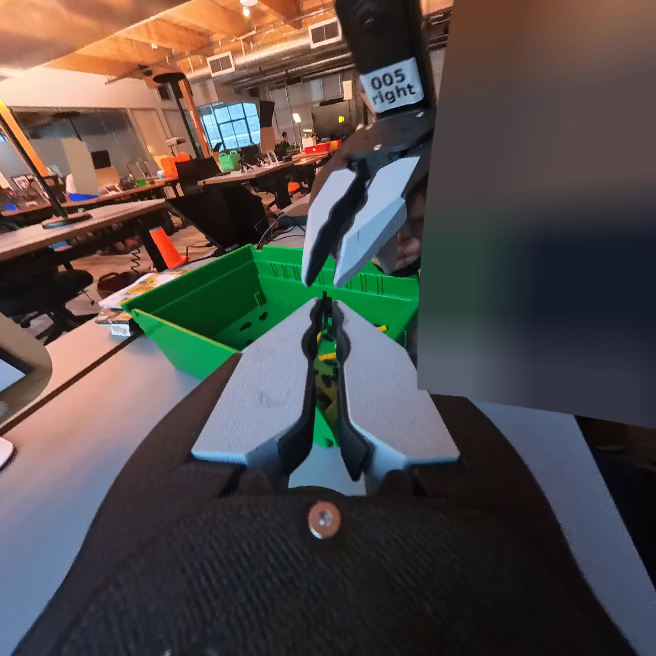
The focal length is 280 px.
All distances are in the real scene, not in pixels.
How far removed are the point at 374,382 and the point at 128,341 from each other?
51.1cm

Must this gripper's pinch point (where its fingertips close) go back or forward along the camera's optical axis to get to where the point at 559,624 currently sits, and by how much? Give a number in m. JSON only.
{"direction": "back", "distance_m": 0.113}

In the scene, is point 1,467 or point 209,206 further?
point 209,206

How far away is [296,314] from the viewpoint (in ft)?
0.384

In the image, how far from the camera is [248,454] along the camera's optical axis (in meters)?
0.064

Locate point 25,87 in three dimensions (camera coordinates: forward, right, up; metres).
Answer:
(4.495, -4.947, 3.920)

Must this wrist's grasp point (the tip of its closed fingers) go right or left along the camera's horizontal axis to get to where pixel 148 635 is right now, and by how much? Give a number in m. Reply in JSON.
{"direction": "left", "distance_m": 0.025}

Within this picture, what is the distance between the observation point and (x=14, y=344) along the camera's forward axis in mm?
285

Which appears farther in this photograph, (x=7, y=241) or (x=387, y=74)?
(x=7, y=241)

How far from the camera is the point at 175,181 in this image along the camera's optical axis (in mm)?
4631

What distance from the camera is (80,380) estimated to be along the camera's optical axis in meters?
0.389

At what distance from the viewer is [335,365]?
33.4cm

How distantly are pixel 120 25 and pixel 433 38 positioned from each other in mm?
4762

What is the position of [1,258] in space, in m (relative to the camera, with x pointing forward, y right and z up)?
(1.149, -1.365, 0.289)

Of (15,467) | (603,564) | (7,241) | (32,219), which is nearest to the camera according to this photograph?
(603,564)

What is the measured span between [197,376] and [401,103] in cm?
33.9

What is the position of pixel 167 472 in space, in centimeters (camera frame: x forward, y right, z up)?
(6.1, -3.5, -3.2)

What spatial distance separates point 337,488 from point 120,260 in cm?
475.0

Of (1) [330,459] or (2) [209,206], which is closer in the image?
(1) [330,459]

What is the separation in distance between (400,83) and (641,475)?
1.664 ft

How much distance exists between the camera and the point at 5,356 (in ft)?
0.902

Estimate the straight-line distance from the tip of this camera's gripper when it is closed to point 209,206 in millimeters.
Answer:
841

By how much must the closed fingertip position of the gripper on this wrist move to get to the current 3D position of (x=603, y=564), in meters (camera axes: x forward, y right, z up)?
(0.007, 0.160, -0.152)

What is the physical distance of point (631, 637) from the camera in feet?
0.448

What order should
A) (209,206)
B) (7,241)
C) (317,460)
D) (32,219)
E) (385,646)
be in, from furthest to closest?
(32,219)
(7,241)
(209,206)
(317,460)
(385,646)

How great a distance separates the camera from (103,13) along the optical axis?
3335 millimetres

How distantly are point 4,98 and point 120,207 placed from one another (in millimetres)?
5416
